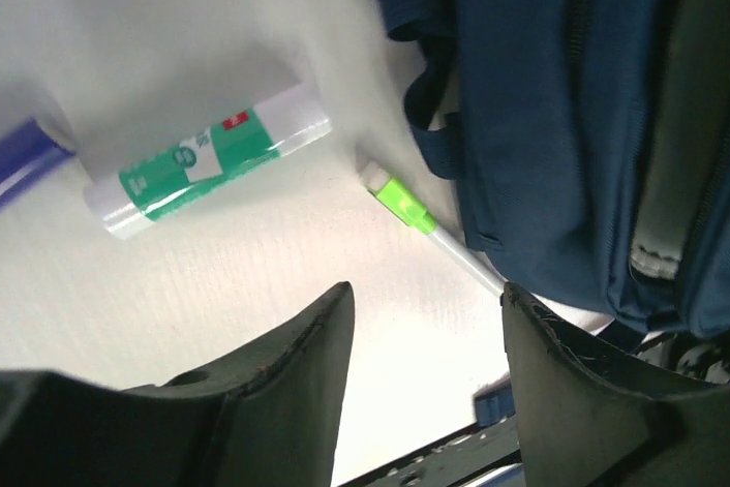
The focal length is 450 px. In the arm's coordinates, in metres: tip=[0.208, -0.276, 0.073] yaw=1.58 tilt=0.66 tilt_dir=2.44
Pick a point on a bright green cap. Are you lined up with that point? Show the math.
Bright green cap: pixel (395, 196)
Where the gripper would land if it went straight down: (365, 231)
Gap right in the image ≈ 0.010 m
Gap up in the image ≈ 0.018 m
Image right, in the arm's axes = (cos(yaw), sin(yaw)) = (cos(1.58), sin(1.58)) = (-0.009, 1.000)
Image up, in the arm's axes = (-sin(yaw), cos(yaw)) = (-1.000, -0.009)
Move = gap right × image right + gap up × image up = 0.010 × (-0.009, 1.000) + 0.018 × (-1.000, -0.009) = (-0.018, 0.010) m
Target = tip + move = (0.208, -0.276) + (-0.018, 0.010) = (0.190, -0.266) m
Length of the move = √((-0.018)² + 0.010²) = 0.021 m
Lined up (within 0.02 m)? 0.021 ≥ 0.02, so no
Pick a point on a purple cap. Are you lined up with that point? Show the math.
Purple cap: pixel (32, 150)
Where the gripper would land if it went straight down: (365, 231)
Gap right in the image ≈ -0.105 m
Gap up in the image ≈ 0.048 m
Image right, in the arm's axes = (cos(yaw), sin(yaw)) = (cos(1.58), sin(1.58)) = (-0.009, 1.000)
Image up, in the arm's axes = (-sin(yaw), cos(yaw)) = (-1.000, -0.009)
Move = gap right × image right + gap up × image up = -0.105 × (-0.009, 1.000) + 0.048 × (-1.000, -0.009) = (-0.047, -0.105) m
Target = tip + move = (0.208, -0.276) + (-0.047, -0.105) = (0.161, -0.381) m
Length of the move = √((-0.047)² + (-0.105)²) = 0.115 m
Lined up (within 0.02 m)? 0.115 ≥ 0.02, so no
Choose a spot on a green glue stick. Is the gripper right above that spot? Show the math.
Green glue stick: pixel (264, 132)
Where the gripper would land if it went straight down: (365, 231)
Gap right in the image ≈ -0.040 m
Gap up in the image ≈ 0.049 m
Image right, in the arm's axes = (cos(yaw), sin(yaw)) = (cos(1.58), sin(1.58)) = (-0.009, 1.000)
Image up, in the arm's axes = (-sin(yaw), cos(yaw)) = (-1.000, -0.009)
Move = gap right × image right + gap up × image up = -0.040 × (-0.009, 1.000) + 0.049 × (-1.000, -0.009) = (-0.049, -0.040) m
Target = tip + move = (0.208, -0.276) + (-0.049, -0.040) = (0.159, -0.316) m
Length of the move = √((-0.049)² + (-0.040)²) = 0.063 m
Lined up (within 0.02 m)? 0.063 ≥ 0.02, so no
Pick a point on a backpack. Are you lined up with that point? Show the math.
Backpack: pixel (650, 146)
Where the gripper would land if it went straight down: (365, 231)
Gap right in the image ≈ 0.071 m
Gap up in the image ≈ 0.046 m
Image right, in the arm's axes = (cos(yaw), sin(yaw)) = (cos(1.58), sin(1.58)) = (-0.009, 1.000)
Image up, in the arm's axes = (-sin(yaw), cos(yaw)) = (-1.000, -0.009)
Move = gap right × image right + gap up × image up = 0.071 × (-0.009, 1.000) + 0.046 × (-1.000, -0.009) = (-0.047, 0.071) m
Target = tip + move = (0.208, -0.276) + (-0.047, 0.071) = (0.161, -0.205) m
Length of the move = √((-0.047)² + 0.071²) = 0.085 m
Lined up (within 0.02 m)? 0.085 ≥ 0.02, so no
